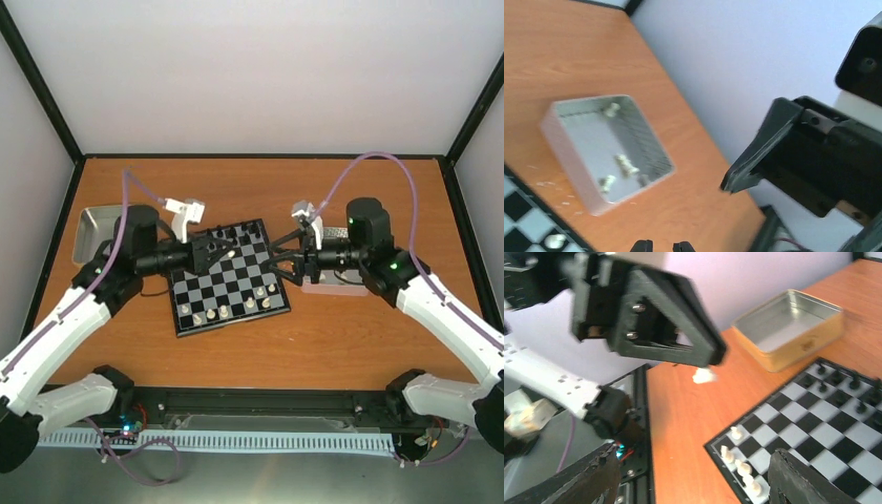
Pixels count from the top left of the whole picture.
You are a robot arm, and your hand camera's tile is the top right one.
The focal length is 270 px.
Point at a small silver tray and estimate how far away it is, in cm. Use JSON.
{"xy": [572, 166], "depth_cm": 38.3}
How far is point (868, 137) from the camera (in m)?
0.162
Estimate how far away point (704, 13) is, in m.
0.718
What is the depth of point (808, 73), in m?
0.627
